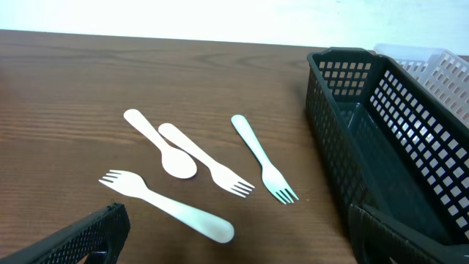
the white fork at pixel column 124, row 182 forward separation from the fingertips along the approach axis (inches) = 5.5
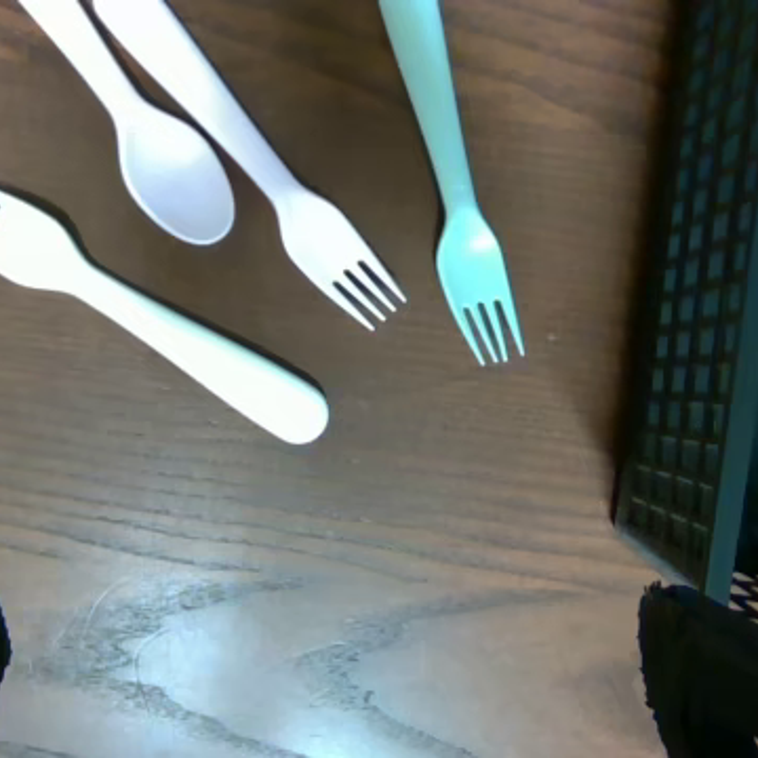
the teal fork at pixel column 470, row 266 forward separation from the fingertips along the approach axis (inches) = 7.1
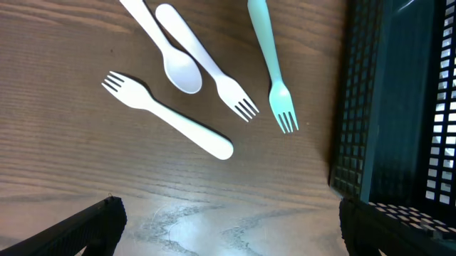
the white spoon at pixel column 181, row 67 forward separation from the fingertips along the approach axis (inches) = 7.3
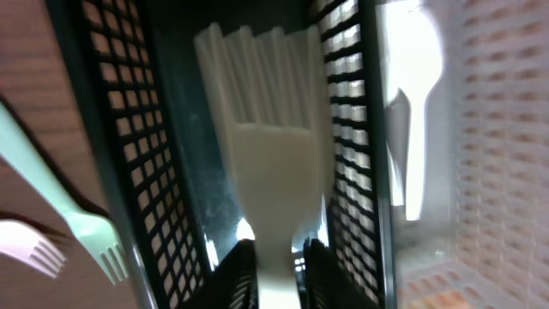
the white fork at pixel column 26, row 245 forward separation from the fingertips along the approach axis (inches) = 2.9
